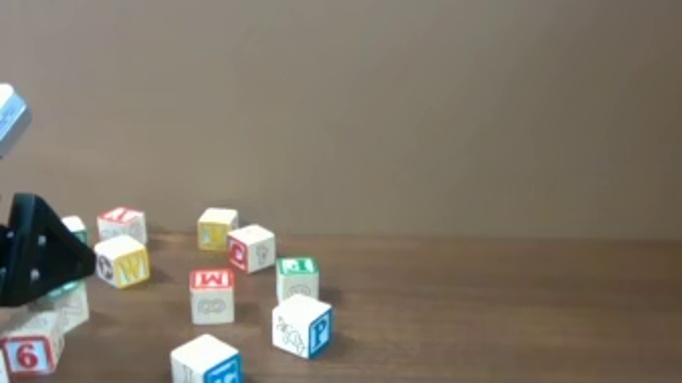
Find the depth of pixel column 192, row 117.
[A] 90.0 cm
[B] 135.0 cm
[C] 202.4 cm
[D] 60.0 cm
-> D
Find the depth of the cardboard wall @ column 517, row 49.
[A] 34.8 cm
[B] 59.5 cm
[C] 101.7 cm
[D] 20.4 cm
-> B
Find the depth of pixel column 475, row 138.
[A] 42.1 cm
[B] 62.0 cm
-> B
Find the depth of pixel column 63, row 83.
[A] 133.5 cm
[B] 58.4 cm
[C] 38.6 cm
[D] 88.3 cm
-> B
Find the depth of pixel column 501, row 117.
[A] 61.5 cm
[B] 33.8 cm
-> A
Find the depth of pixel column 182, row 156.
[A] 61.1 cm
[B] 231.6 cm
[C] 119.0 cm
[D] 31.4 cm
-> A
How far from the camera would you say pixel column 327, row 19 is?
[A] 28.0 cm
[B] 57.8 cm
-> B
please estimate depth for pixel column 678, row 23
[A] 59.5 cm
[B] 125.8 cm
[C] 562.6 cm
[D] 266.0 cm
-> A
